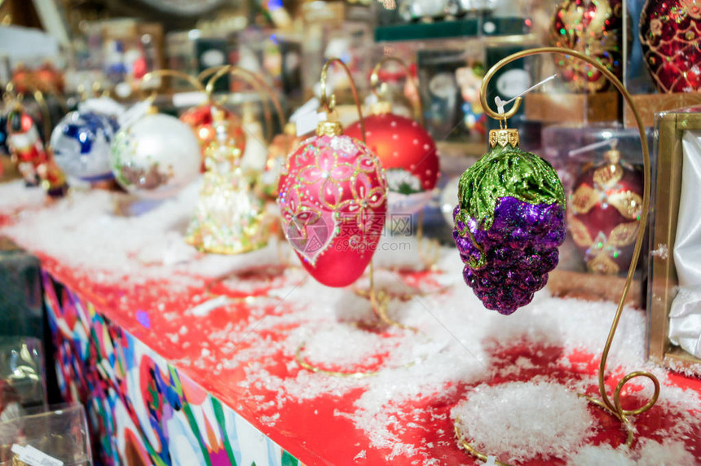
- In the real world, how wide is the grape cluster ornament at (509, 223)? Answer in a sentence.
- The estimated width of the grape cluster ornament at (509, 223) is 5.7 centimeters.
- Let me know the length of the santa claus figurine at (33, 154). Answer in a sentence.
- The real-world length of the santa claus figurine at (33, 154) comes to approximately 10.1 centimeters.
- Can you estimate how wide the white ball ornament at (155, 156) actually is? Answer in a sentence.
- The span of the white ball ornament at (155, 156) from edge to edge is 6.9 centimeters.
